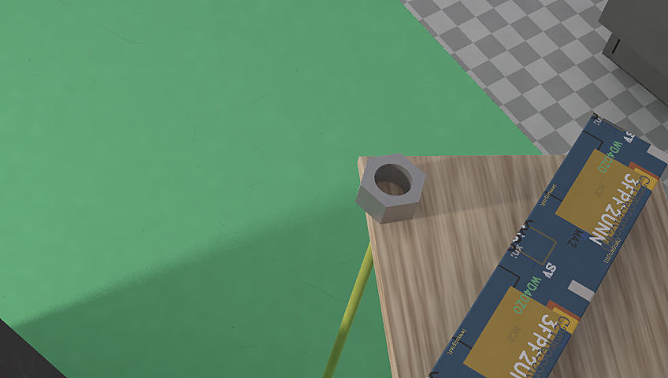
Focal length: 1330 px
Operator: Who's closer to the camera, the spot at pixel <37, 204> or the nut at <395, 175>?
Robot: The nut at <395, 175>.
Operator: Which object, the spot at pixel <415, 372> or the spot at pixel <653, 10>, has more distance to the camera?
Robot: The spot at pixel <653, 10>.
Operator: What's the camera's distance to the spot at pixel <417, 147>?
Robot: 109.9 cm.
Operator: Identify the one closer to the camera: the spot at pixel <579, 120> or the spot at pixel <276, 116>.
Robot: The spot at pixel <276, 116>.
Operator: How far would I have to move to get from the spot at pixel <417, 147> to the nut at <395, 175> in a straight line?
Robot: 38.2 cm.
Operator: Depth of the spot at pixel <99, 205> from the viewer?
Robot: 101.7 cm.
Operator: What distance is there between the spot at pixel <653, 10> and the spot at pixel <99, 205>?
Robot: 96.7 cm.
Operator: How far is it from the spot at pixel <276, 116> over to the spot at pixel <37, 204>?
Robot: 20.9 cm.
